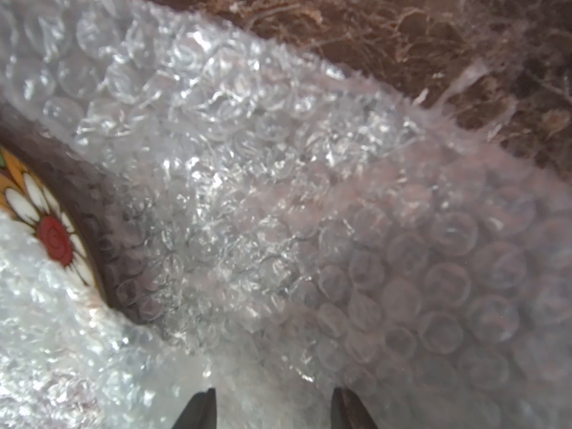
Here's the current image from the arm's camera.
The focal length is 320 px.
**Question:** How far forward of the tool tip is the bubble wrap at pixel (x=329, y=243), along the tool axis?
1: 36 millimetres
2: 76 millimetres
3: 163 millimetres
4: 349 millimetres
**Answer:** 1: 36 millimetres

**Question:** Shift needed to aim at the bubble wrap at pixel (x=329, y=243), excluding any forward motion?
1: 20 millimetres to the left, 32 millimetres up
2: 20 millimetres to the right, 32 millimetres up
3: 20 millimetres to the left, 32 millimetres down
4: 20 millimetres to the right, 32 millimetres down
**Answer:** 2: 20 millimetres to the right, 32 millimetres up

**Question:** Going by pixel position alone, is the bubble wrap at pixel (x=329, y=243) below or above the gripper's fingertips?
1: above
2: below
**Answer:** 1: above

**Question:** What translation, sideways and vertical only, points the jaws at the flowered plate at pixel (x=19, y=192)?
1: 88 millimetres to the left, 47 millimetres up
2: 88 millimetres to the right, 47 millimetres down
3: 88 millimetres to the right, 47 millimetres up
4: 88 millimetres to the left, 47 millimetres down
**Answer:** 1: 88 millimetres to the left, 47 millimetres up

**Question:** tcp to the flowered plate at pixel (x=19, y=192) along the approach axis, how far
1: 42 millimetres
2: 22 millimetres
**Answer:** 1: 42 millimetres

